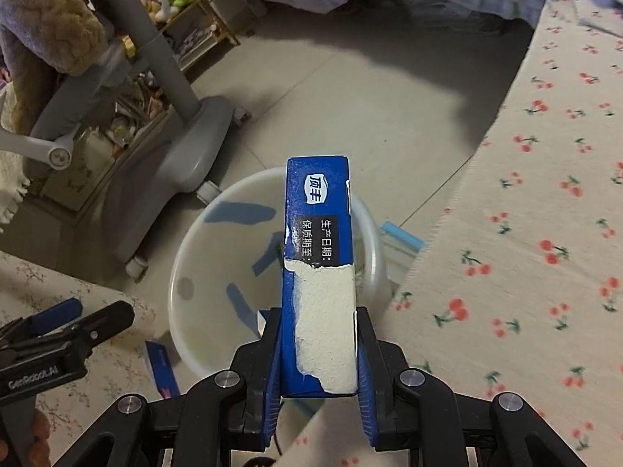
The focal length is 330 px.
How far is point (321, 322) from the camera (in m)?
0.104
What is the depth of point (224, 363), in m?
0.249
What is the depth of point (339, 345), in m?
0.101
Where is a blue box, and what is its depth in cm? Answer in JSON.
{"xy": [318, 277], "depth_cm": 11.0}
